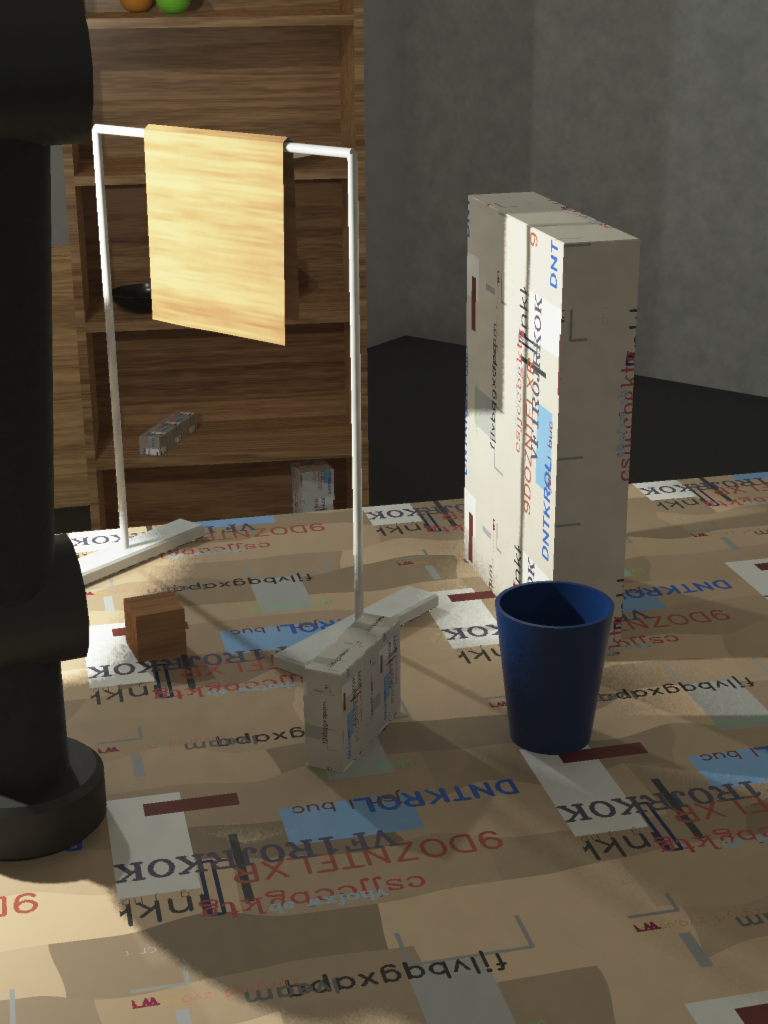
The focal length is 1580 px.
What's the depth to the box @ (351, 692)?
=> It's 98.8 cm away.
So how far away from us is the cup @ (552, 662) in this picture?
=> Approximately 98.3 cm.
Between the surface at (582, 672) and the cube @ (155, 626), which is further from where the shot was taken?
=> The cube @ (155, 626) lies farther out.
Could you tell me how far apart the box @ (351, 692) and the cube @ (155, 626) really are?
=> Roughly 21.5 cm in a straight line.
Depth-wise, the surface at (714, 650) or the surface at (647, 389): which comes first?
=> The surface at (714, 650) is nearer the lens.
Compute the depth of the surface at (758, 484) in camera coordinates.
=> 150.5 cm or so.
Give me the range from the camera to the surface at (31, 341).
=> 77.2 cm.
